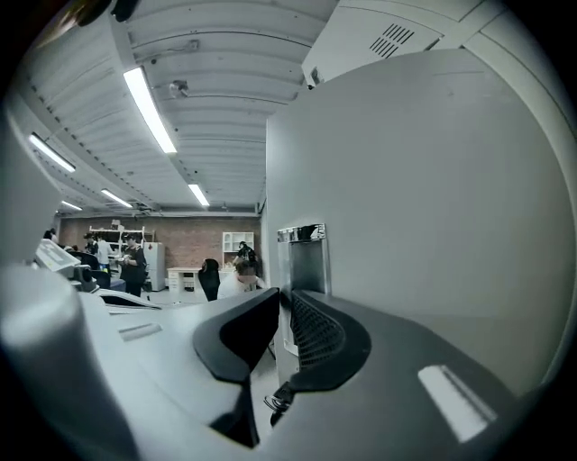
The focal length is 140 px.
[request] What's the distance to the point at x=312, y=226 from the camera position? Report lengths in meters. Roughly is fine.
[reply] 0.1m
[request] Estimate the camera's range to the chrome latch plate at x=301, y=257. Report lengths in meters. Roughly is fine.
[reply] 0.1m
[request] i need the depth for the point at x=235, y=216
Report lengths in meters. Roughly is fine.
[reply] 4.6m
